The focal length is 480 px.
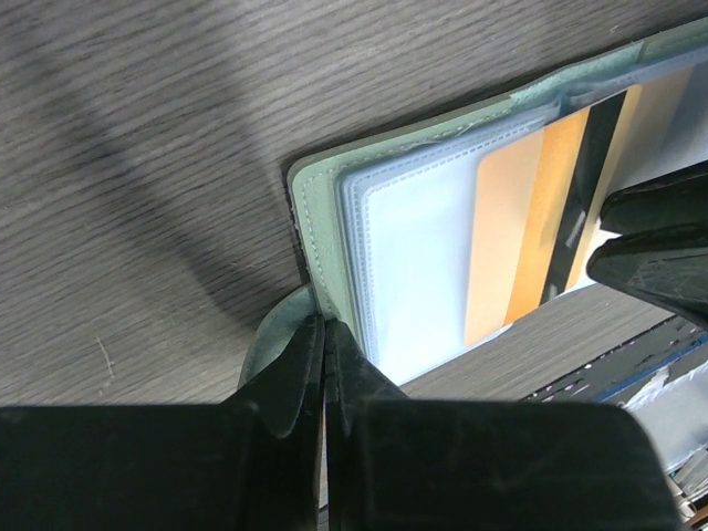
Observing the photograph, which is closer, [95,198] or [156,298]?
[95,198]

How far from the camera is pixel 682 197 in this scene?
0.478 feet

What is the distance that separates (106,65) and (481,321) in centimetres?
14.6

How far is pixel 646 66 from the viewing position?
13.2 cm

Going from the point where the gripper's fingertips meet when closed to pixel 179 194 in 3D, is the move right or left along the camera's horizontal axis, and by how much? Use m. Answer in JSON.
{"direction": "left", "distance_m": 0.028}

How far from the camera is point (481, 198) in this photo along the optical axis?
0.136 meters

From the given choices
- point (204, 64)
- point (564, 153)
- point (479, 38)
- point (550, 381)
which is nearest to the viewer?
point (204, 64)

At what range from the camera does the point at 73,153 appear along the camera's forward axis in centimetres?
8.8

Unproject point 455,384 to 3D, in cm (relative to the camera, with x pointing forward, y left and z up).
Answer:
(22.6, -4.7, -5.6)

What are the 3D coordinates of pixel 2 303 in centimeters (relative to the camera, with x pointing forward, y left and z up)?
(10.1, 7.8, -0.8)

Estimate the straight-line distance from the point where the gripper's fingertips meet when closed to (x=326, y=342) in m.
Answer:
0.029

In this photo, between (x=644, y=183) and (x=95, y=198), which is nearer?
(x=95, y=198)

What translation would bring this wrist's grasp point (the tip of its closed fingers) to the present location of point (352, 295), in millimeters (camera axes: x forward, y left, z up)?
(-7, -10, 10)

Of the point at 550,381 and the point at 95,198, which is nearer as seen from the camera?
the point at 95,198

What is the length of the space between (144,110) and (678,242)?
0.135m

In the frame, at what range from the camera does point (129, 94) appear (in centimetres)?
8.6

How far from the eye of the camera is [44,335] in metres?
0.111

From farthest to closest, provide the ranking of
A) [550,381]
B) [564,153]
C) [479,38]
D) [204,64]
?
[550,381]
[564,153]
[479,38]
[204,64]

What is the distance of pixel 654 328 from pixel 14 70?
0.327 meters

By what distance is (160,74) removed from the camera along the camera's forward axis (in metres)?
0.086

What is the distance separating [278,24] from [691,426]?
64.6cm

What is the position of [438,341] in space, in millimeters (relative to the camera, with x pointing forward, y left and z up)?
(177, -31, -28)

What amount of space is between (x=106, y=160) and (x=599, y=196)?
146 mm

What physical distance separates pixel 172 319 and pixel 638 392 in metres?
0.351

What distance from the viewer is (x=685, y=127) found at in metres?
0.156

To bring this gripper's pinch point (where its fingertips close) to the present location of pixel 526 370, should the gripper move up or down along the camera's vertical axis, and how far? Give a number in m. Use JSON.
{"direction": "down", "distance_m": 0.035}

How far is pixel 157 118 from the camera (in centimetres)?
9.1
